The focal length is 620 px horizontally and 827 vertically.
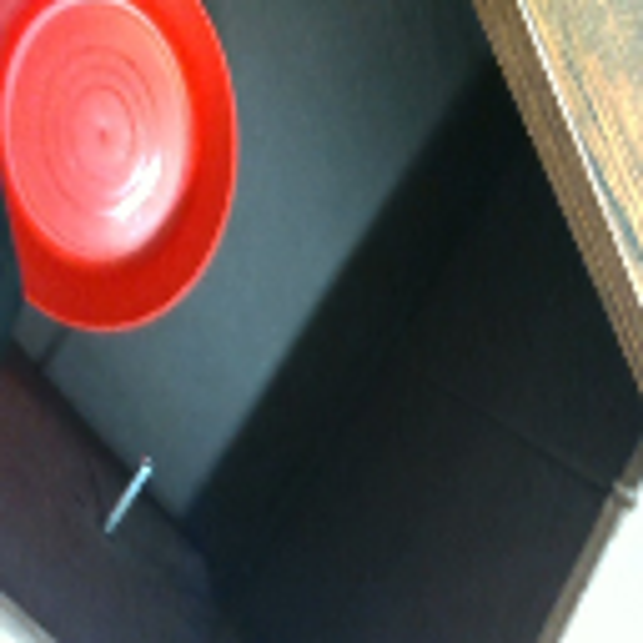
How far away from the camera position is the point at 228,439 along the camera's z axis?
352 mm

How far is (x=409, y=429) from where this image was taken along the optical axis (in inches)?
12.97

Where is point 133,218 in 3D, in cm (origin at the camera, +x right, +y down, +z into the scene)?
(-9.5, -3.8, 31.2)

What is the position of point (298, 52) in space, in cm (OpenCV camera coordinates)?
(-1.3, -11.2, 34.8)

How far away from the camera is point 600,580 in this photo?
219 millimetres

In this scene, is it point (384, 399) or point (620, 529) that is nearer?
point (620, 529)

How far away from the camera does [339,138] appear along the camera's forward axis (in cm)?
36.2

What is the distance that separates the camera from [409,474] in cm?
31.2

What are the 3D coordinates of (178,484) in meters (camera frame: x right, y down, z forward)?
(-0.079, 0.068, 0.340)

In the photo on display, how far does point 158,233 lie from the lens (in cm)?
31.3

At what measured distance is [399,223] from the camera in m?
0.383

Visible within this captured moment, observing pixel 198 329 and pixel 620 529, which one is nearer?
pixel 620 529

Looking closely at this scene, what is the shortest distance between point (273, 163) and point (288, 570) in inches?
6.57

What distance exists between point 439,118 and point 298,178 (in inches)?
3.84

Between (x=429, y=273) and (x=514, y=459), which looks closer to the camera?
(x=514, y=459)

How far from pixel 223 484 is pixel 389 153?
17.7 centimetres

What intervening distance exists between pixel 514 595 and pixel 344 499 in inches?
4.44

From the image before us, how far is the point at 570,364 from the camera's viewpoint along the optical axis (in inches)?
10.82

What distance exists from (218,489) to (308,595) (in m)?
0.071

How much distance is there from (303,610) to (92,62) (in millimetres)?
225

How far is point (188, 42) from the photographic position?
30.8 centimetres
